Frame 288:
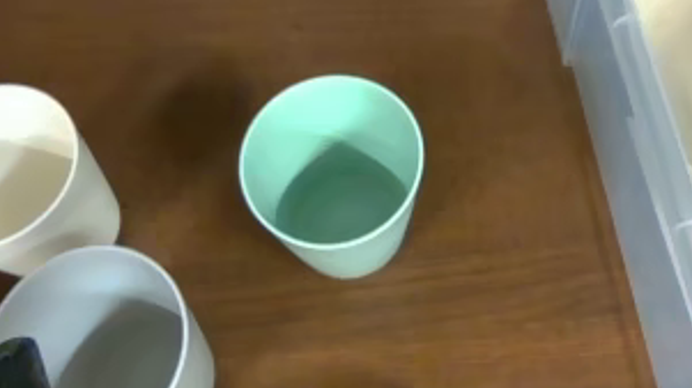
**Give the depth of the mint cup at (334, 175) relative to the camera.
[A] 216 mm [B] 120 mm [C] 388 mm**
[C] 388 mm

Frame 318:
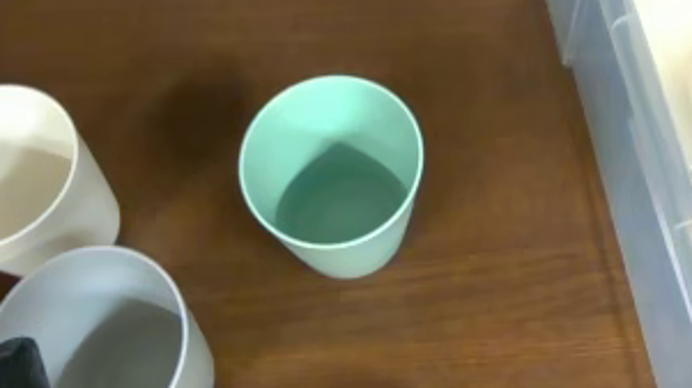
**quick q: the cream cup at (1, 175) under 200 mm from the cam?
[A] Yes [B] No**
[B] No

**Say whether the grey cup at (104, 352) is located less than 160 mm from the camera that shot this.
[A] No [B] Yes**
[A] No

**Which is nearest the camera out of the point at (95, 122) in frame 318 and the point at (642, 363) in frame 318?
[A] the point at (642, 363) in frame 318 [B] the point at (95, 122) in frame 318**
[A] the point at (642, 363) in frame 318

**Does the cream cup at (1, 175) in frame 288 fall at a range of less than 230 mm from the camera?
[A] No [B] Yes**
[A] No

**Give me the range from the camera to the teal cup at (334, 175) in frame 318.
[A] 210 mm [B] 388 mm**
[B] 388 mm

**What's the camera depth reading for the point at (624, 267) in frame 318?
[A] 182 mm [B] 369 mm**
[B] 369 mm

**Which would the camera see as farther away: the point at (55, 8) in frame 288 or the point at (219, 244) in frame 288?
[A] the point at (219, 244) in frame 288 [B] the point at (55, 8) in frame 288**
[B] the point at (55, 8) in frame 288

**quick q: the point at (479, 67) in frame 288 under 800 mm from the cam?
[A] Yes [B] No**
[A] Yes

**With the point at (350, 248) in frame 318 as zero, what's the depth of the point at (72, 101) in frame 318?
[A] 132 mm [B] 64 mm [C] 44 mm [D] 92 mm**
[A] 132 mm

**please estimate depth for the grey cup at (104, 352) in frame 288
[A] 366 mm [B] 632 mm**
[A] 366 mm

